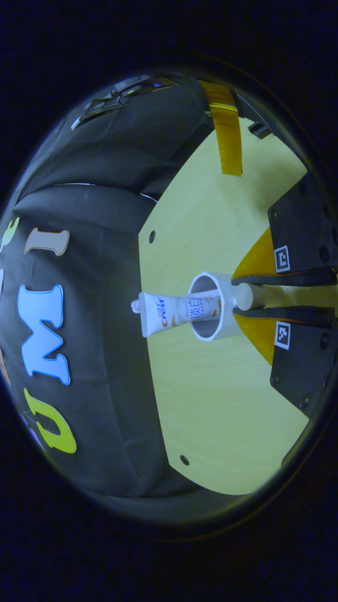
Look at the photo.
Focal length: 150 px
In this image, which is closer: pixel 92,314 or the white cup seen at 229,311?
Of pixel 92,314 and the white cup seen at 229,311, the camera is closer to the white cup seen at 229,311.

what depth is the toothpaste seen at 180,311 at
The depth of the toothpaste seen at 180,311 is 150 mm.

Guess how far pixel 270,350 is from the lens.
From where the picture was taken, pixel 270,350 is about 76 mm away.

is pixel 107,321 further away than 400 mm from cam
Yes.

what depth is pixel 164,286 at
Pixel 164,286 has a depth from the camera of 512 mm.

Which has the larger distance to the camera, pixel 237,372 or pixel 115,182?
Of pixel 237,372 and pixel 115,182, the more distant from the viewpoint is pixel 115,182.

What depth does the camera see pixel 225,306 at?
Looking through the camera, pixel 225,306 is about 141 mm away.

